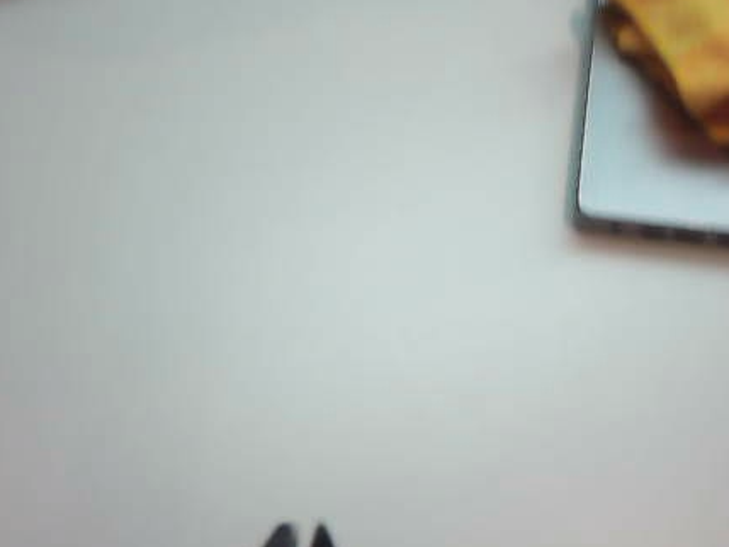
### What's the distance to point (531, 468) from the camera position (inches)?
15.2 in

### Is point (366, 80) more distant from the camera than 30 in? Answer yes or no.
no

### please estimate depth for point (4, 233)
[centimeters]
49.5 cm

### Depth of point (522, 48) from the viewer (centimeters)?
53.3 cm

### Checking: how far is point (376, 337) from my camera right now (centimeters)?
43.1 cm

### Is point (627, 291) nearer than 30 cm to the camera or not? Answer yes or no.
no

